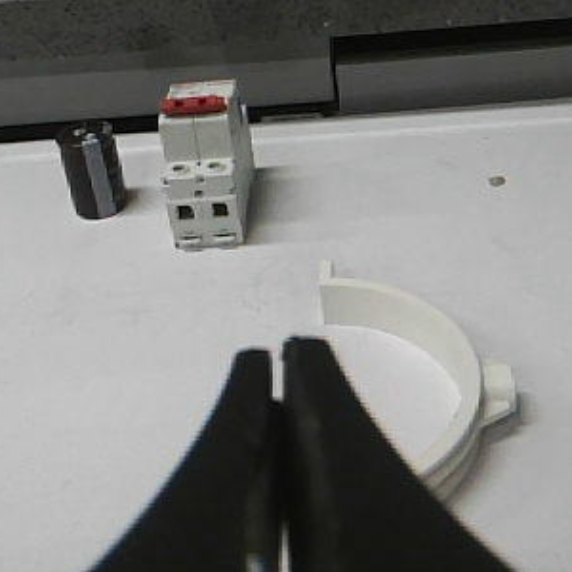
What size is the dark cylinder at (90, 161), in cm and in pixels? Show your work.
Physical size ~ 5.2 cm
Edge pixels: (80, 122), (106, 216)
Apparent size = sqrt((106 - 80)**2 + (216 - 122)**2) = 98 px
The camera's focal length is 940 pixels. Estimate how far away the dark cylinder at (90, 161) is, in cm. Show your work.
Distance = focal length * physical size / apparent size = 940 * 5.2 / 98 = 49.9 cm
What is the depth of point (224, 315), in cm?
41.9
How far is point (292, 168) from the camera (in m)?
0.528
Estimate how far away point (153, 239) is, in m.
0.481
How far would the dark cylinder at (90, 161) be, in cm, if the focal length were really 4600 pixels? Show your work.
Distance = focal length * physical size / apparent size = 4600 * 5.2 / 98 = 244.1 cm
